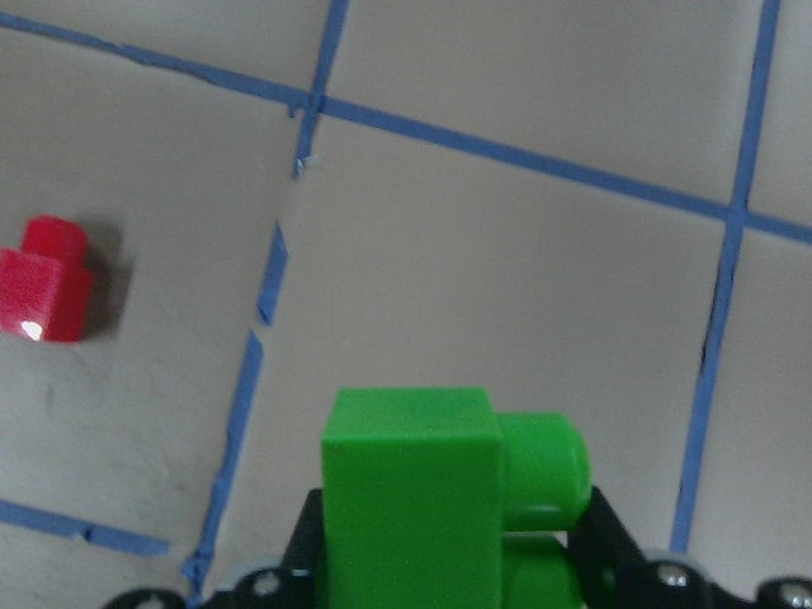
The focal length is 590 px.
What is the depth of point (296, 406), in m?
0.30
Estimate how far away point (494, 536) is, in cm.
12.6
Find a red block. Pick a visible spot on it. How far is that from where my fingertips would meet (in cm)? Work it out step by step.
Where the fingertips would meet: at (451, 517), depth ~ 16.0 cm
Red block: at (46, 284), depth ~ 27.0 cm
Forward = object depth - fingertip depth = 27.0 - 16.0 = 11.0 cm
Right of the fingertips ~ -17.8 cm
Down from the fingertips ~ -6.7 cm
Straight-line distance = sqrt(forward**2 + right**2 + down**2) = sqrt(11.0**2 + (-17.8)**2 + (-6.7)**2) = 22.0 cm
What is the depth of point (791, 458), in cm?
32.0
